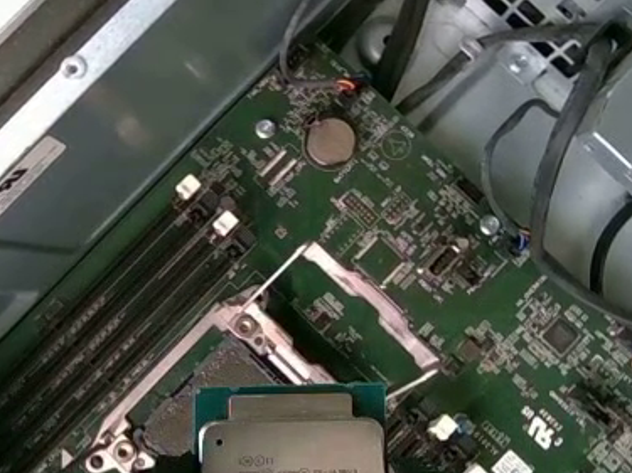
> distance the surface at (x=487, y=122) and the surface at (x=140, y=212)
15.6 centimeters
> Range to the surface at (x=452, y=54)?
30.3 centimeters
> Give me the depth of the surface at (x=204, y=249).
27.1 centimeters
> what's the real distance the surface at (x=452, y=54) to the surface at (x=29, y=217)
19.9 centimeters
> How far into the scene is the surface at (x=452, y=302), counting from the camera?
28.0 centimeters
